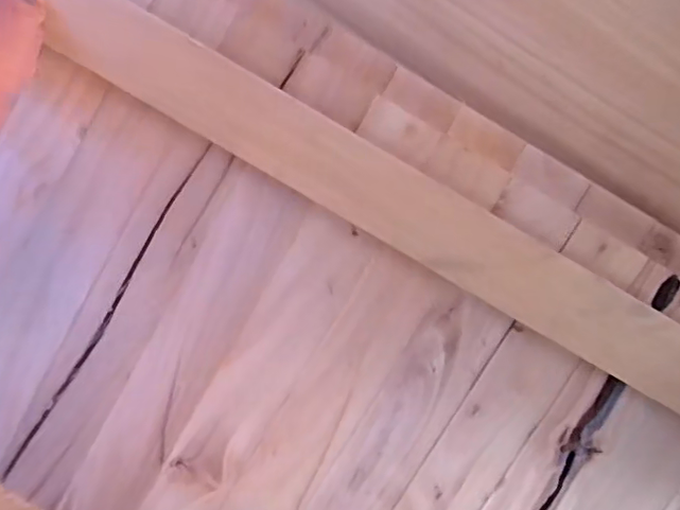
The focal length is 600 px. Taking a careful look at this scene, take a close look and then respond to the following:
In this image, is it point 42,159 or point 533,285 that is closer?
point 533,285

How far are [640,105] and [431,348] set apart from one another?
0.259 m

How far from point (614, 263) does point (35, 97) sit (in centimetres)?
44.6

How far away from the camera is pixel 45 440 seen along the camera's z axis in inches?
20.16

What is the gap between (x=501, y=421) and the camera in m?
0.456

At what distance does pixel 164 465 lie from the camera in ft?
1.650

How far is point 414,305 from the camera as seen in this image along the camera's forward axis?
45.4 centimetres

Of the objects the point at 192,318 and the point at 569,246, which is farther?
the point at 192,318

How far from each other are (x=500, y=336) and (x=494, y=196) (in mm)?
106

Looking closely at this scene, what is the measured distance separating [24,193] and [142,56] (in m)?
0.141

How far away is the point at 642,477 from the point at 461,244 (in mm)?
226

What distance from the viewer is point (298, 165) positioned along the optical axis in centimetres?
43.6

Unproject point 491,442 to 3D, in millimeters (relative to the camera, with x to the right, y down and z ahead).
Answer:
(118, 144, 459)

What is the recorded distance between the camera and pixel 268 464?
0.489 meters

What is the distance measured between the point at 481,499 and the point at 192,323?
0.264 meters

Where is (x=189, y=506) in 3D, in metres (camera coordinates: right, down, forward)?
(-0.121, 0.204, 0.504)

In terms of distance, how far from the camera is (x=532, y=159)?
45.1 cm

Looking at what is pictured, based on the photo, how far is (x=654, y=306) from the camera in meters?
0.428

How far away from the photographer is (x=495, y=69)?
47.9 centimetres

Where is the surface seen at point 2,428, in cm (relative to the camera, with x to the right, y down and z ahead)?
(-27.2, 14.1, 51.1)
